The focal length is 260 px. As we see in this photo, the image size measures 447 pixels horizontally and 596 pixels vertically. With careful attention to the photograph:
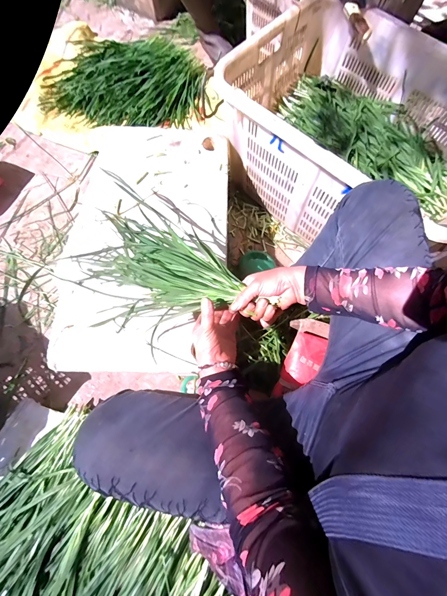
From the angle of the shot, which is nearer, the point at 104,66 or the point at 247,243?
the point at 247,243

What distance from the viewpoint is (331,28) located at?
727 millimetres

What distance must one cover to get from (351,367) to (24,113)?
4.444ft

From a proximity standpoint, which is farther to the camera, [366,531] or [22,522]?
[22,522]

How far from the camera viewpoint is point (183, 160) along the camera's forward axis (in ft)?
2.31

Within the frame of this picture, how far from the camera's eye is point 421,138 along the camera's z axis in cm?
76.0

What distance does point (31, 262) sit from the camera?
0.85 metres

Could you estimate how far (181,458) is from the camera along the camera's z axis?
0.35 m

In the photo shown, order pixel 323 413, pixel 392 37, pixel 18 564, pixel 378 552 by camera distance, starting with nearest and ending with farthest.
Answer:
pixel 378 552
pixel 323 413
pixel 18 564
pixel 392 37

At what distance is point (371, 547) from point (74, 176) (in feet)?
3.82

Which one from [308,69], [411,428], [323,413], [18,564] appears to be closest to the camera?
[411,428]

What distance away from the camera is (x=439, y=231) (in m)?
0.50

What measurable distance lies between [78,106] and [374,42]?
992mm

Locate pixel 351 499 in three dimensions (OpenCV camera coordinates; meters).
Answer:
(0.089, 0.140, 0.182)

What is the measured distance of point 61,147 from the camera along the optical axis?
0.98 metres

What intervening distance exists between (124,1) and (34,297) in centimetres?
132.3

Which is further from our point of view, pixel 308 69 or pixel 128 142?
pixel 308 69

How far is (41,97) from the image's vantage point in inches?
38.83

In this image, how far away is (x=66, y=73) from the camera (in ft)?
3.33

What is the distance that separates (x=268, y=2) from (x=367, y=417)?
1.18 m

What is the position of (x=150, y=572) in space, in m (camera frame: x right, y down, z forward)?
(-0.134, 0.503, 0.480)

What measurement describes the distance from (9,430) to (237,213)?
2.957 ft

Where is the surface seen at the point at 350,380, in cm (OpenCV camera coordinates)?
(18.2, 11.9, 37.6)
